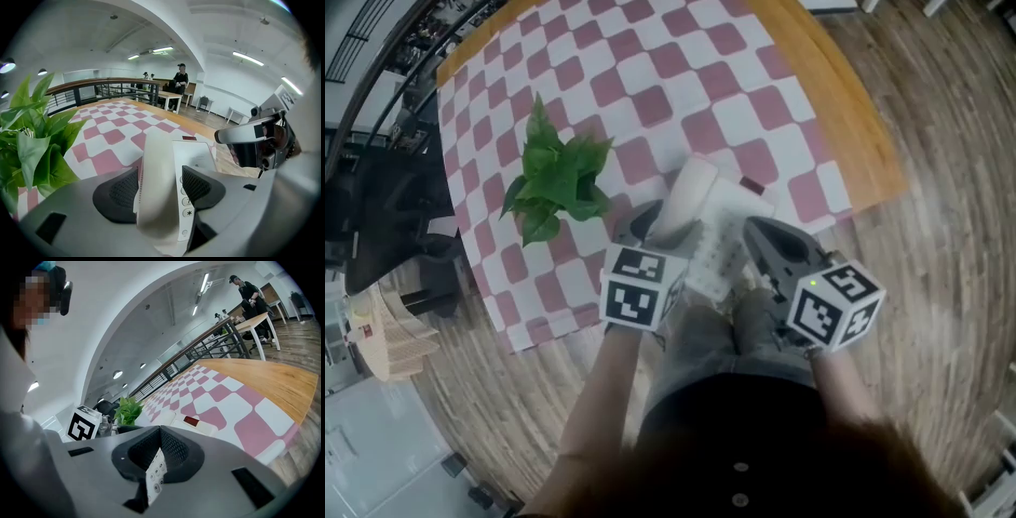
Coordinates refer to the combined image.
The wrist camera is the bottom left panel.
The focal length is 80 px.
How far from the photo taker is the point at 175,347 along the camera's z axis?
5.948 metres

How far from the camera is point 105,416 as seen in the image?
0.522ft

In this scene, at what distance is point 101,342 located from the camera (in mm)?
1094

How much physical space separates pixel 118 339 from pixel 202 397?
419.1 cm

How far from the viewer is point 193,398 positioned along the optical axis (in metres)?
0.324

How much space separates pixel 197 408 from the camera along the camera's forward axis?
0.252m

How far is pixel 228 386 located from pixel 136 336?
4758 millimetres

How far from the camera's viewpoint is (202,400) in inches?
10.52

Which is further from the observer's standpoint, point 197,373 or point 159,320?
point 159,320

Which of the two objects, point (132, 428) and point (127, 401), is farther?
point (127, 401)

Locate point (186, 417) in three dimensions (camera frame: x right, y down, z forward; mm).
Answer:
(58, 63, 154)

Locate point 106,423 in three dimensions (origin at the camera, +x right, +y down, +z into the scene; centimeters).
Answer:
(-13.1, 8.6, 15.2)

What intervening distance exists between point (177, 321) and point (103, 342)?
5775 mm

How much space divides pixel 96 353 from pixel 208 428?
6.499 feet

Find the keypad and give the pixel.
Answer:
[156,474]

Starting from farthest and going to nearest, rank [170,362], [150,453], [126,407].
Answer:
[170,362]
[126,407]
[150,453]

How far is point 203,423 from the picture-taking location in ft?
0.375

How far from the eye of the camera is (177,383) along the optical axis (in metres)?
0.685
